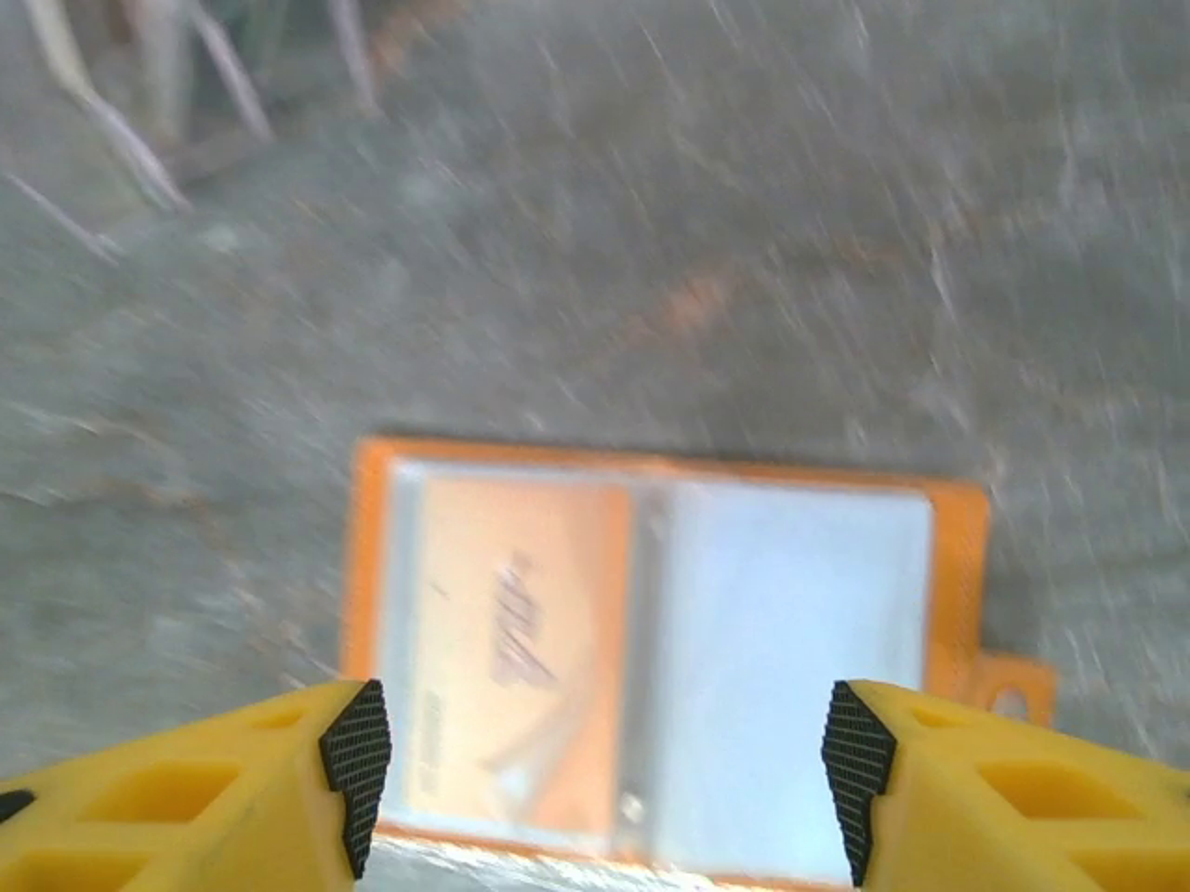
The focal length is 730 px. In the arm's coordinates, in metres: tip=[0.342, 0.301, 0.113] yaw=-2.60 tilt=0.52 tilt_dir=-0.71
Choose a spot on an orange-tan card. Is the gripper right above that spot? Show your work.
Orange-tan card: at (512, 632)
Where the gripper would land: (667, 597)
Offset right in the image ≈ -0.040 m
Offset up in the image ≈ -0.010 m
Image right, in the arm's axes = (cos(yaw), sin(yaw)) = (cos(-2.60), sin(-2.60)) = (-0.857, -0.516)
Image up, in the arm's axes = (-sin(yaw), cos(yaw)) = (0.516, -0.857)
Move = offset right * image right + offset up * image up = -0.040 * (-0.857, -0.516) + (-0.010) * (0.516, -0.857) = (0.029, 0.029) m
Goal = tip + move = (0.342, 0.301) + (0.029, 0.029) = (0.371, 0.330) m
Length of the move = sqrt(0.029^2 + 0.029^2) = 0.041 m
Lined up (within 0.02 m)? 0.041 >= 0.02, so no
